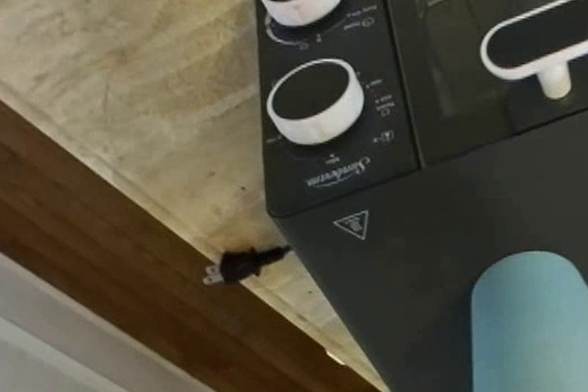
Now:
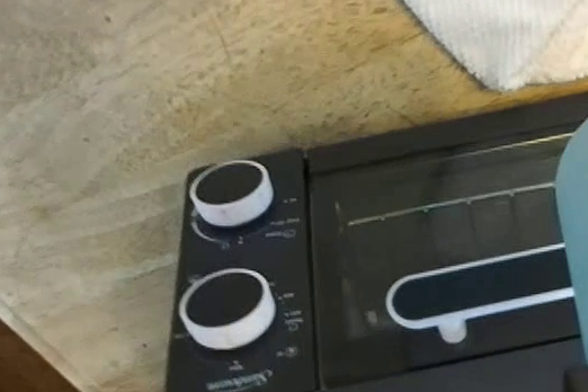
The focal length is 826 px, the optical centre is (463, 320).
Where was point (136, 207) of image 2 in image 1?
[210, 36]
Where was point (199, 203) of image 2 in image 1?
[270, 4]
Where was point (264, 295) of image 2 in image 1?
[350, 82]
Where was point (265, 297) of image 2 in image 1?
[352, 84]
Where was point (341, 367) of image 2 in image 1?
[441, 142]
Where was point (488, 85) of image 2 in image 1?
out of view
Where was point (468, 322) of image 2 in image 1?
[571, 66]
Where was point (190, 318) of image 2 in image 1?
[278, 114]
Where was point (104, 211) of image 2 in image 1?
[179, 45]
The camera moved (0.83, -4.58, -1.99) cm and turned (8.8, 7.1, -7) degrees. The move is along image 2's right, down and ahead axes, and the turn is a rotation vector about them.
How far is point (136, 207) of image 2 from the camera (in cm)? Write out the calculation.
Same point in image 1: (210, 36)
Lens distortion: small
Without the rotation = (210, 36) rotated by (-8.8, -7.1, 7) degrees = (137, 128)
Shift in y = 128 - 207 = -79 px
Pixels from centre = 128 - 320 = -192 px
Depth = (focal length * move down - pixels from centre * move ahead) / shift = (826 * (-4.58) - (-192) * (-1.99)) / (-79) = (-3783.08 - 382.08) / (-79) = -4165.16 / (-79) = 52.7 cm
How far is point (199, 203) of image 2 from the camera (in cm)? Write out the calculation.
Same point in image 1: (270, 4)
Lens distortion: small
Without the rotation = (270, 4) rotated by (-8.8, -7.1, 7) degrees = (203, 108)
Shift in y = 108 - 203 = -95 px
Pixels from centre = 108 - 320 = -212 px
Depth = (focal length * move down - pixels from centre * move ahead) / shift = (826 * (-4.58) - (-212) * (-1.99)) / (-95) = (-3783.08 - 421.88) / (-95) = -4204.96 / (-95) = 44.3 cm
